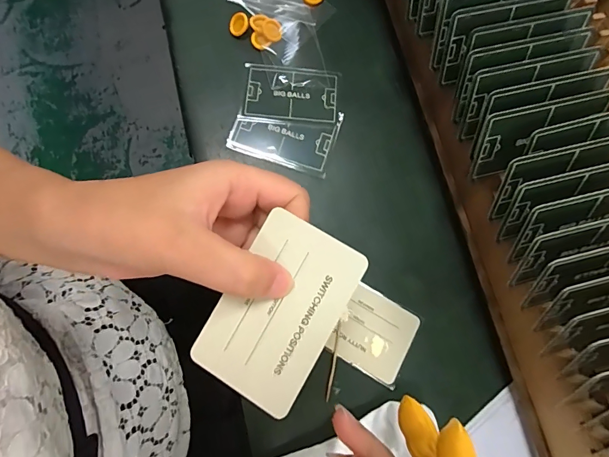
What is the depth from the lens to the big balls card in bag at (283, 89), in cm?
33.0
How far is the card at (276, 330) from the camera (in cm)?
18.0
